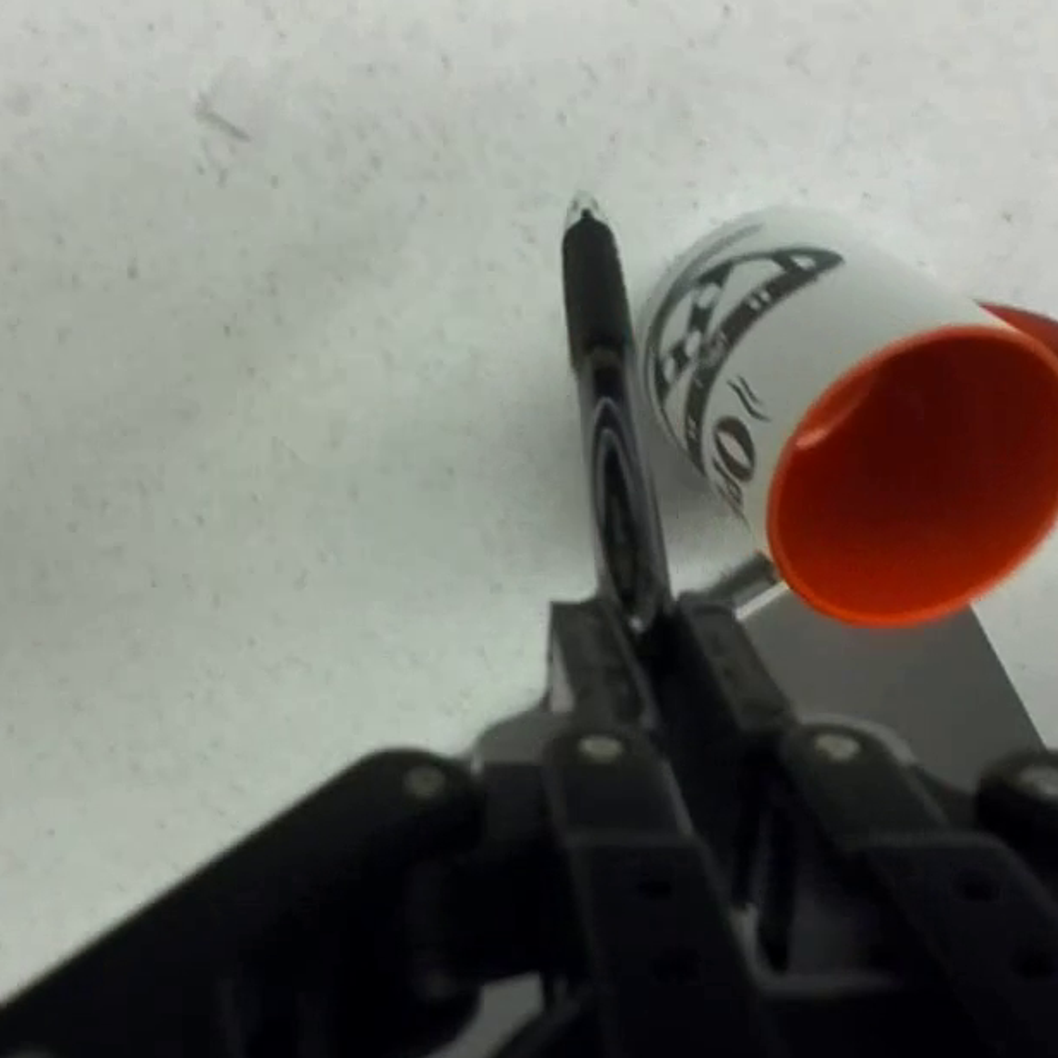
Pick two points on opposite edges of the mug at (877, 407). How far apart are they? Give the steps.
True size ≈ 12.5 cm
Opposite edges: (690, 249), (1037, 543)
Apparent size = √((1037 - 690)² + (543 - 249)²) = 455 px
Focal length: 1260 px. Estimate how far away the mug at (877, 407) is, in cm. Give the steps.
Depth = focal length × true size / apparent size = 1260 × 12.5 / 455 = 34.6 cm
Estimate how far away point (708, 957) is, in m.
0.09
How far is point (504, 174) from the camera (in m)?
0.35
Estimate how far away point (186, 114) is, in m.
0.33
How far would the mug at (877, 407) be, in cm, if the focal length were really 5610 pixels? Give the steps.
Depth = focal length × true size / apparent size = 5610 × 12.5 / 455 = 154.1 cm
